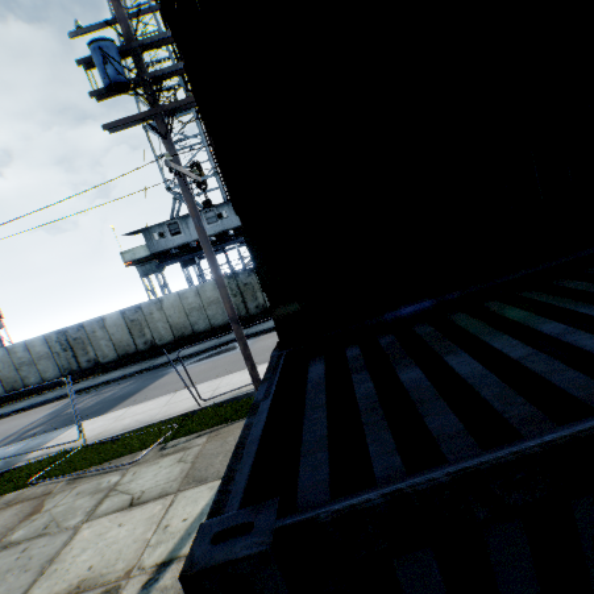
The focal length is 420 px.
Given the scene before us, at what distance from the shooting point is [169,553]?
6.59 m

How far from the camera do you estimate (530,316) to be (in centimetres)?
268

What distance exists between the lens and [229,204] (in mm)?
29530

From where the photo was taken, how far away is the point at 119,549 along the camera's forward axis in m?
7.22

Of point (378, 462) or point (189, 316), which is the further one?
point (189, 316)

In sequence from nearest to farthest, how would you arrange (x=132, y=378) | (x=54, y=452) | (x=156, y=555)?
(x=156, y=555), (x=54, y=452), (x=132, y=378)

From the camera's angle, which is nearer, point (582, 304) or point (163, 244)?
point (582, 304)

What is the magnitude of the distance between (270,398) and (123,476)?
9.36m

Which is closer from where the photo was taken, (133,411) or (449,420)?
(449,420)

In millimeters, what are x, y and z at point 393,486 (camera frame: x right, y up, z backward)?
(308, -605, -1299)

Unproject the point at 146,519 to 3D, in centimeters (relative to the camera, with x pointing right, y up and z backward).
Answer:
(-268, -405, -787)

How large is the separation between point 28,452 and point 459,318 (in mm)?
15810

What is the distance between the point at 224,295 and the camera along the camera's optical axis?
32.1ft

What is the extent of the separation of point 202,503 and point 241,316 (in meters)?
19.4

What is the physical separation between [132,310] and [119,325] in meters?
1.31

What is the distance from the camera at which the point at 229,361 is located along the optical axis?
64.4 ft

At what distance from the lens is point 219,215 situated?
1152 inches

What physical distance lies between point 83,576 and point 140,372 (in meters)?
18.5

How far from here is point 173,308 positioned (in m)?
27.0

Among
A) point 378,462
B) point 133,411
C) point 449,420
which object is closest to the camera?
point 378,462

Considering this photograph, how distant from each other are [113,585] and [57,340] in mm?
24529

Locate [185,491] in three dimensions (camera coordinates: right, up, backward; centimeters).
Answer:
(-214, -380, -837)

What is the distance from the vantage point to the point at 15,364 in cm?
2805
